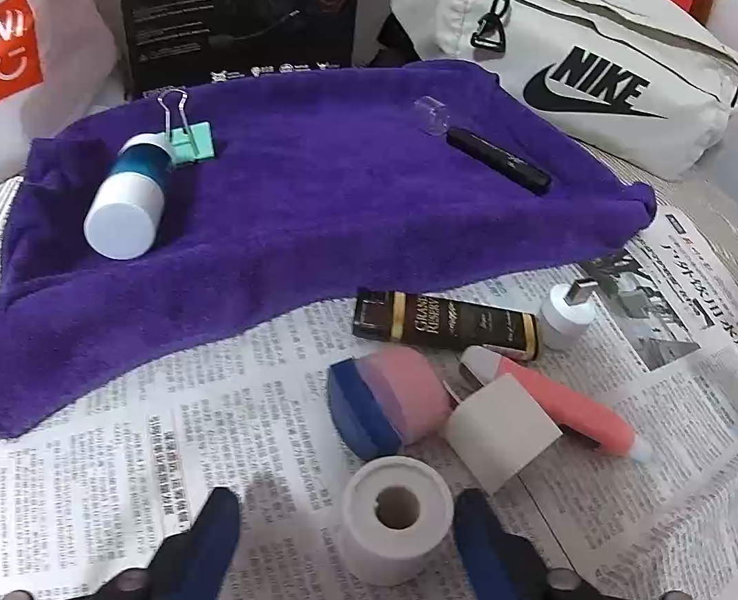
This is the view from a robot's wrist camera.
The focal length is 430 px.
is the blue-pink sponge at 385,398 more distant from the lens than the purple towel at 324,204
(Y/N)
N
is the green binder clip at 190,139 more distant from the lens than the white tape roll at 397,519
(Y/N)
Y
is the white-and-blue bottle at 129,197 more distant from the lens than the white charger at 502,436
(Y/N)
Y
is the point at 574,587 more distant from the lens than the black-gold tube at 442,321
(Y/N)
N
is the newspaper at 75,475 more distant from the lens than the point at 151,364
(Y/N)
N
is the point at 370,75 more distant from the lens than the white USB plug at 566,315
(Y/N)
Y
